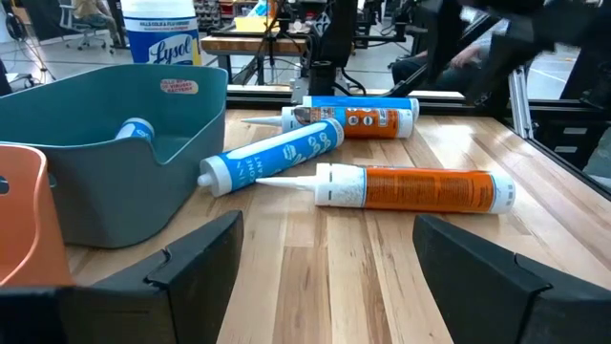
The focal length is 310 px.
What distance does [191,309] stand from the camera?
0.068m

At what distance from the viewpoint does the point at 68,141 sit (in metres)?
0.393

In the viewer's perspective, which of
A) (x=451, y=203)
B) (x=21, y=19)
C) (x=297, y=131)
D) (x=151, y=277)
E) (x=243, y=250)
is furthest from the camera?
(x=21, y=19)

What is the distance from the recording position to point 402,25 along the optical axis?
5.418 ft

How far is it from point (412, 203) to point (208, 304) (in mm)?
298

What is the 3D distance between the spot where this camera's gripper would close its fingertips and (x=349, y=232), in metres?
0.225

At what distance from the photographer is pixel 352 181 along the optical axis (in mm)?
339

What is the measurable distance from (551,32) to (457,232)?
215 mm

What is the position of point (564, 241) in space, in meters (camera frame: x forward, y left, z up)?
(0.318, -0.267, -0.069)

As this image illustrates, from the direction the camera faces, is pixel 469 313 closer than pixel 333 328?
Yes

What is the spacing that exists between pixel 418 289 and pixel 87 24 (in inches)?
239.39

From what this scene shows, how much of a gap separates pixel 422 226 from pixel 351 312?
171 millimetres

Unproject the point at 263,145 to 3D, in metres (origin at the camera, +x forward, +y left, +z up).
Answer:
(0.401, 0.058, 0.038)

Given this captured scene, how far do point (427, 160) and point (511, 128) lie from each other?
0.243 metres

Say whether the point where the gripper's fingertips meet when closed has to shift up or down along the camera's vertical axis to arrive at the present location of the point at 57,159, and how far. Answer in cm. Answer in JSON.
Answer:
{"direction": "up", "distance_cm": 3.1}

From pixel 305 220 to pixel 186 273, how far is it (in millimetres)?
282

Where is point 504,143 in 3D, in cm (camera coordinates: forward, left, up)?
(52.4, -33.6, 5.3)

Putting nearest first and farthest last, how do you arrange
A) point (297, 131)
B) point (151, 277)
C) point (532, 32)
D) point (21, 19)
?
1. point (151, 277)
2. point (532, 32)
3. point (297, 131)
4. point (21, 19)

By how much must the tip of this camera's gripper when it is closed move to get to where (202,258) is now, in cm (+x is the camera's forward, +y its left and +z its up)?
(-3.7, 3.5, 0.0)

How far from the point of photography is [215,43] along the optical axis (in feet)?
5.008

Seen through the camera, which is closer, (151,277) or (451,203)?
(151,277)

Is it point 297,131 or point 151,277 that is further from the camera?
point 297,131

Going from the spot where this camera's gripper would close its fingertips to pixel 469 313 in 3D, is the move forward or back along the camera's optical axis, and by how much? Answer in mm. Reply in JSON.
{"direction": "back", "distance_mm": 32}

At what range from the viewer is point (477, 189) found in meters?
0.332

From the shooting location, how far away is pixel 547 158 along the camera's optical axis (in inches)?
18.92

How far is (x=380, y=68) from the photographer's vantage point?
3430 mm

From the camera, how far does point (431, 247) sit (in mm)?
94
